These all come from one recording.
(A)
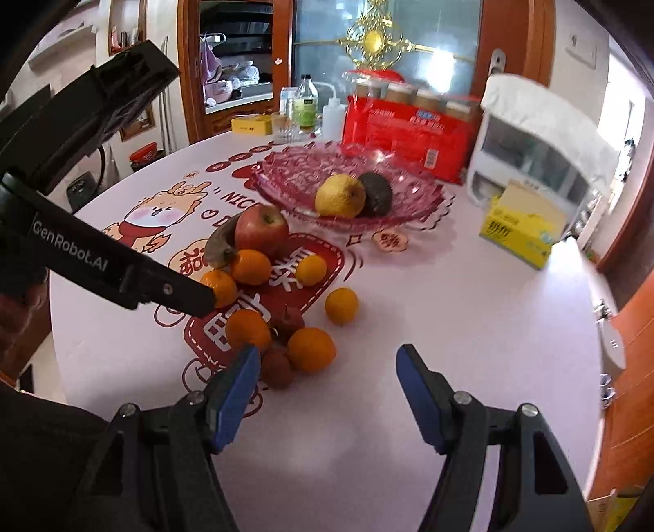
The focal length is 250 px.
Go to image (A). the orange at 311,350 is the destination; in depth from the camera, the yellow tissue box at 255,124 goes closer
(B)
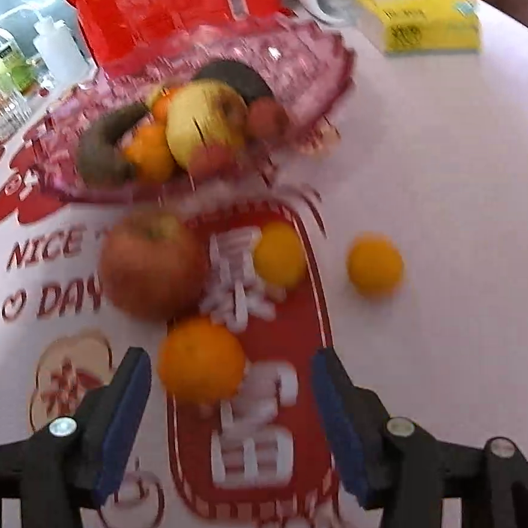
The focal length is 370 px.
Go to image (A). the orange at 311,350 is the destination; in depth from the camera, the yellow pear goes closer
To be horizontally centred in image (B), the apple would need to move right.
